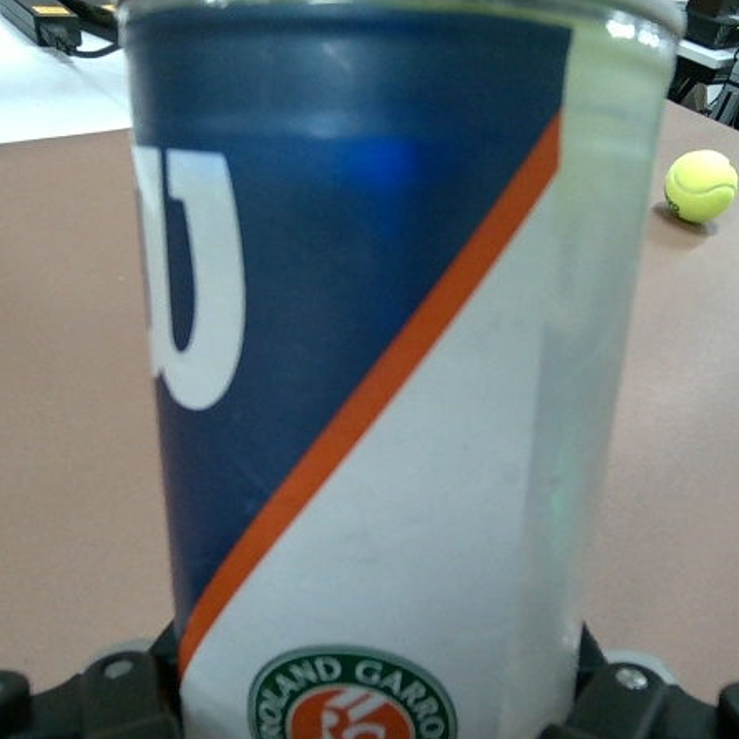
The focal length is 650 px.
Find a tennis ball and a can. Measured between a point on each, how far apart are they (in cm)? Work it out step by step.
Tennis ball: at (699, 178), depth ≈ 60.1 cm
Can: at (394, 173), depth ≈ 6.7 cm
Gap across the image ≈ 31.1 cm
Depth gap = 60.1 - 6.7 = 53.4 cm
Total distance = sqrt(gap across the image^2 + depth gap^2) = sqrt(31.1^2 + 53.4^2) = 61.8 cm
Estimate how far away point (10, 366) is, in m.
0.317
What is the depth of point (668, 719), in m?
0.102
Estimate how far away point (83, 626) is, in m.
0.232
